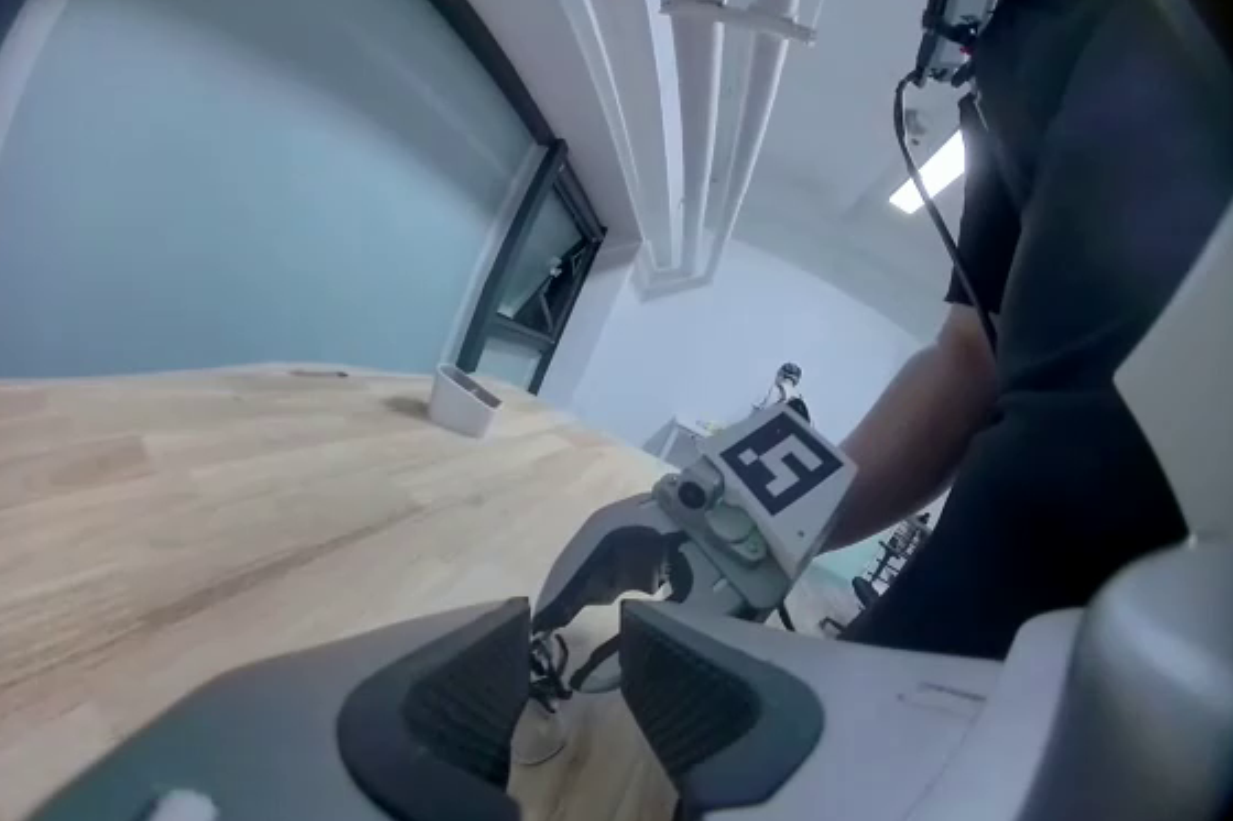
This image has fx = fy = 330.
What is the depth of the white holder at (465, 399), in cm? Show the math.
Physical span ~ 11.9 cm
Edges: (433, 388), (492, 418)
Span in pixels = sqrt((492 - 433)**2 + (418 - 388)**2) = 66 px
Depth = focal length * physical span / span in pixels = 330 * 11.9 / 66 = 59.5 cm
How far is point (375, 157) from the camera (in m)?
0.73
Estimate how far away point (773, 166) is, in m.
2.55
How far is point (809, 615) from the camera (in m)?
1.87
